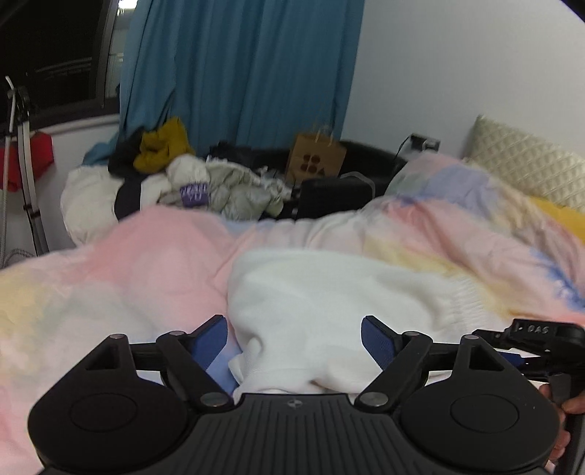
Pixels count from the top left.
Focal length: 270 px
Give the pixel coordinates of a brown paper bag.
314,161
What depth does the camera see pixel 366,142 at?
65.6 inches
